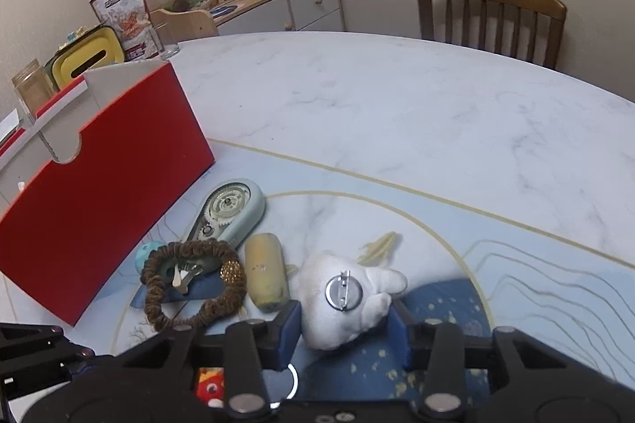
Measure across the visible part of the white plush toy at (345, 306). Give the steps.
Real span ≈ 3.9 cm
Edge pixels: (334, 348), (357, 263)
Span in pixels = √((357 - 334)² + (348 - 263)²) = 88 px
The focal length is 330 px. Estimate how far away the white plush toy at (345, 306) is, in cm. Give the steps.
Depth = focal length · real span / span in pixels = 330 · 3.9 / 88 = 14.6 cm
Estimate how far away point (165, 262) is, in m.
0.195
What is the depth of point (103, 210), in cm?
20.3
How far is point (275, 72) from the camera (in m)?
0.404
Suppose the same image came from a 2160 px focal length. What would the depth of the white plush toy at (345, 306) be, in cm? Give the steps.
Depth = focal length · real span / span in pixels = 2160 · 3.9 / 88 = 95.7 cm
